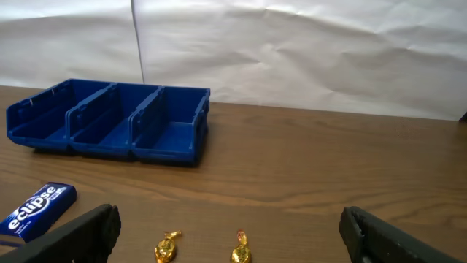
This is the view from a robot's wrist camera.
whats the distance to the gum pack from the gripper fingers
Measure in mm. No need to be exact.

285

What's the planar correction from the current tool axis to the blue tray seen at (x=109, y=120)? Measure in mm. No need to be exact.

left: 242; down: 120

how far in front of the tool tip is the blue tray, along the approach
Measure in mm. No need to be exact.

338

